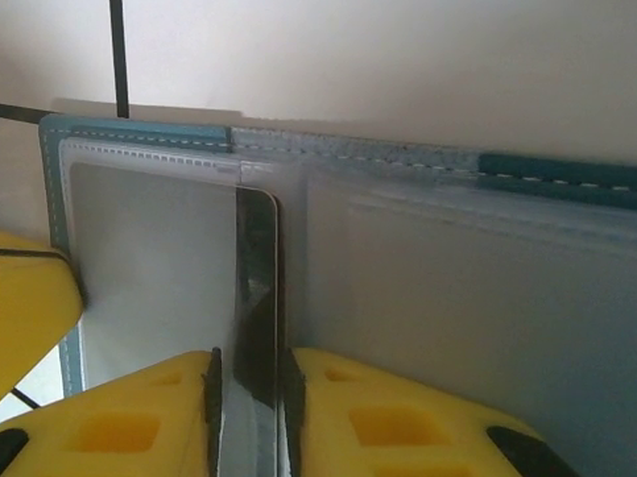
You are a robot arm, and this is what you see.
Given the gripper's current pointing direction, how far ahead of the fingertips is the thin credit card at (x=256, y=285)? About 0.011 m
